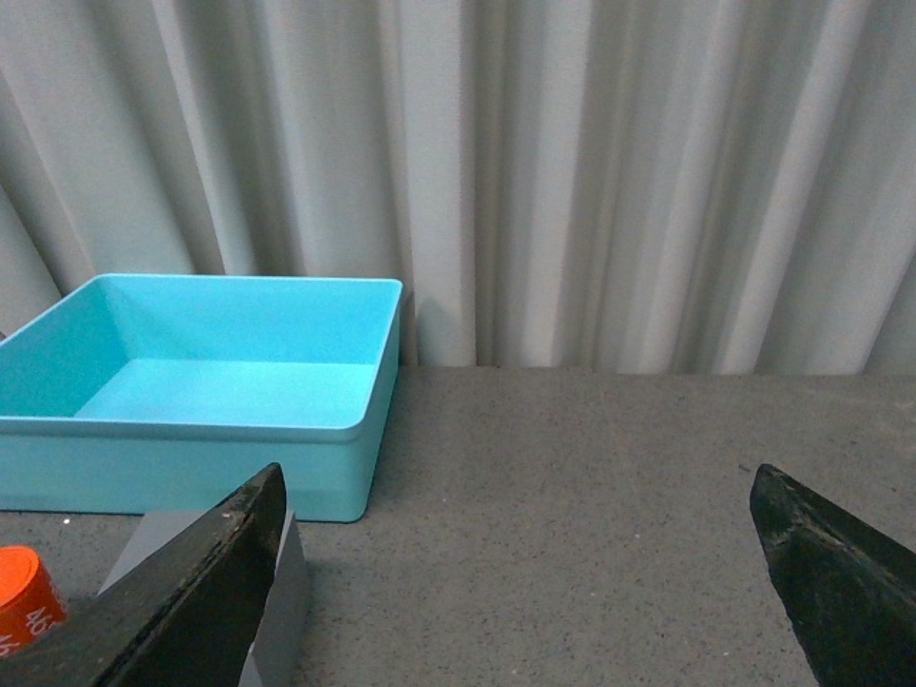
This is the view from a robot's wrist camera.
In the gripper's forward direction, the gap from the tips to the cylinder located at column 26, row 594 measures 112 millimeters.
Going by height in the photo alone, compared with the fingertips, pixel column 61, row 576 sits lower.
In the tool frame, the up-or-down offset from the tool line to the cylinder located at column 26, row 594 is 185 millimeters down.
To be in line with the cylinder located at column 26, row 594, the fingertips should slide 232 millimeters to the left.
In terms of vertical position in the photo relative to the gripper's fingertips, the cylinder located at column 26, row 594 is further down.
